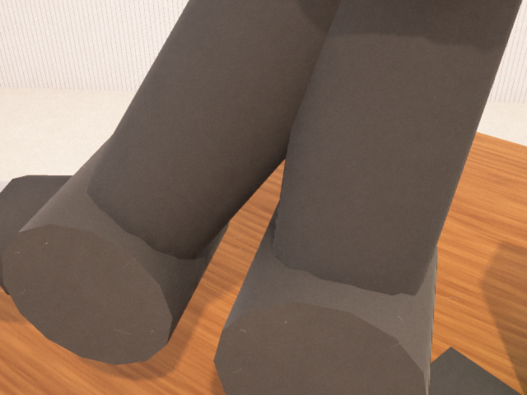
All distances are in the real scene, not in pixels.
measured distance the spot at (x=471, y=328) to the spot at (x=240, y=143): 35.8 cm
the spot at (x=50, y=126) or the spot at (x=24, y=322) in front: The spot at (x=24, y=322)
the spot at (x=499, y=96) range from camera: 269.5 cm
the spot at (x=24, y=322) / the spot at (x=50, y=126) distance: 214.0 cm
